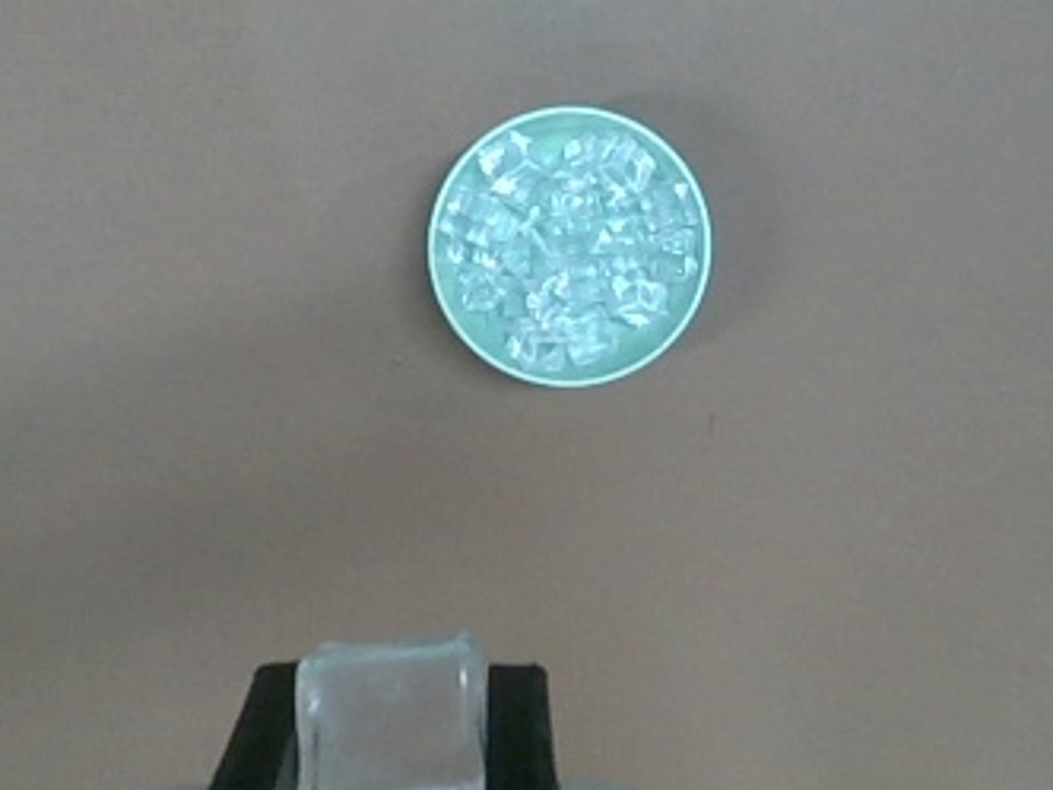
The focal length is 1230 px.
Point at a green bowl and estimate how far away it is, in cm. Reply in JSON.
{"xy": [553, 128], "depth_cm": 59.1}
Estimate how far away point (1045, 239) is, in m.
0.63
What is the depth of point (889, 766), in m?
0.68
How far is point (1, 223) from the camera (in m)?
0.64
